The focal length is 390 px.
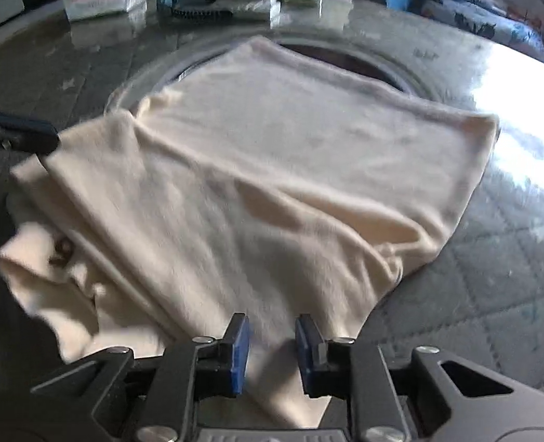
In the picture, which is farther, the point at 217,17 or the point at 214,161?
the point at 217,17

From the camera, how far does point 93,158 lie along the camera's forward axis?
9.72 inches

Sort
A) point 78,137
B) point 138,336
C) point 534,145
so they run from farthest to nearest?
point 534,145, point 78,137, point 138,336

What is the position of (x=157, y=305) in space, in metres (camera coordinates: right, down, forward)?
(-0.058, 0.043, 0.187)

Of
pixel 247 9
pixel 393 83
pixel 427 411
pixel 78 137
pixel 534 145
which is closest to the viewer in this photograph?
pixel 427 411

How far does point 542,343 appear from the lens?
0.18 meters

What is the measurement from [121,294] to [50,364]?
0.195 feet

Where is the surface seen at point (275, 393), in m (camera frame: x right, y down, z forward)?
(0.001, 0.068, 0.142)

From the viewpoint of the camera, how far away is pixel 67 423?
55mm

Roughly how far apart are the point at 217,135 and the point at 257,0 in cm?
32.6

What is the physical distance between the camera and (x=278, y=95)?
346 mm

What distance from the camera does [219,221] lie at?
223 millimetres

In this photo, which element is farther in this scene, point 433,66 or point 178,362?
point 433,66

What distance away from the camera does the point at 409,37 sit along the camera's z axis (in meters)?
0.46

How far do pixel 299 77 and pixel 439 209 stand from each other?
0.21 meters

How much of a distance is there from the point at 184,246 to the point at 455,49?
17.91 inches

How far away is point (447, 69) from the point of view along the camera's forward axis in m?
0.40

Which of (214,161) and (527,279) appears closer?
(527,279)

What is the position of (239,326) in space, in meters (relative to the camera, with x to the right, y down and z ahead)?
(-0.010, 0.034, 0.120)

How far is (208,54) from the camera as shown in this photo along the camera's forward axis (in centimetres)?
41.5

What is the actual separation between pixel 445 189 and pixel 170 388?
0.24 meters

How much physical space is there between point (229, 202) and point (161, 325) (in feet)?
0.28

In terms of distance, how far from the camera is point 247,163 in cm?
27.9
